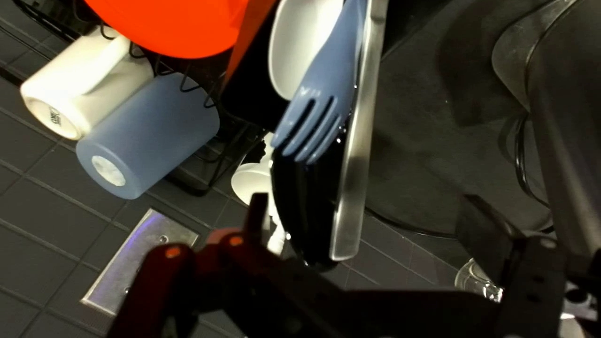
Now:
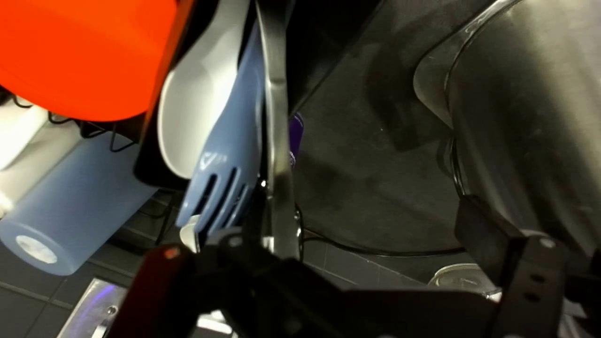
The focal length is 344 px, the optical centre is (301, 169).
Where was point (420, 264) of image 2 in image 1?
[456, 247]
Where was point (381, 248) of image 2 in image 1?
[418, 225]
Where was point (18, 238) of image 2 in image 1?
[93, 158]
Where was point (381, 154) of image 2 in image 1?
[440, 127]
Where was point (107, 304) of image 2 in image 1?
[159, 233]
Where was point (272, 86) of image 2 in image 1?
[372, 24]
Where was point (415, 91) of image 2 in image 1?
[492, 63]
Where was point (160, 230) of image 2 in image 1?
[213, 174]
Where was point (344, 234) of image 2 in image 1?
[384, 207]
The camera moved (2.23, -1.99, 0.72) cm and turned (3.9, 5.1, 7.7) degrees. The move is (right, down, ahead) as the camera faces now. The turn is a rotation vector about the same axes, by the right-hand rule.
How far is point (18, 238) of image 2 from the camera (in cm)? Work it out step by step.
Match in image 1: (93, 158)
Lens distortion: small
Without the rotation = (93, 158) rotated by (-3.9, -5.1, -7.7) degrees = (50, 213)
Disparity in x = 50 - 18 = 32 px
Pixels from centre = 50 - 301 = -251 px
Depth = (focal length · move right - pixels from centre · move ahead) / disparity = (344 · 2.23 - (-251) · 0.72) / 32 = (767.12 - (-180.72)) / 32 = 947.84 / 32 = 29.6 cm
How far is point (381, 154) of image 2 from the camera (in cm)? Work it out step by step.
Match in image 1: (440, 127)
Lens distortion: small
Without the rotation = (440, 127) rotated by (-3.9, -5.1, -7.7) degrees = (400, 136)
Disparity in x = 400 - 381 = 19 px
Pixels from centre = 400 - 301 = 99 px
Depth = (focal length · move right - pixels from centre · move ahead) / disparity = (344 · 2.23 - 99 · 0.72) / 19 = (767.12 - 71.28) / 19 = 695.84 / 19 = 36.6 cm
